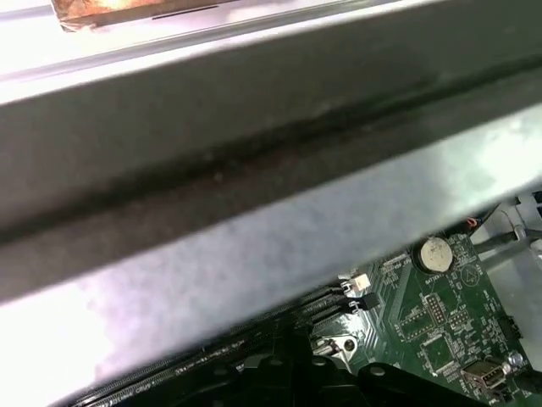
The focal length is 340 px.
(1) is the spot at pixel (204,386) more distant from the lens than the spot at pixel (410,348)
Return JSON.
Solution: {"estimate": false}
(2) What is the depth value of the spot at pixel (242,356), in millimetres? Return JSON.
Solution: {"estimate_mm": 160}
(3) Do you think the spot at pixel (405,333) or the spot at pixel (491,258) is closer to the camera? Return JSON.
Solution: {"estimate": "spot at pixel (405,333)"}
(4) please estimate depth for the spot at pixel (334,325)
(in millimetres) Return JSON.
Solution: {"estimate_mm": 173}
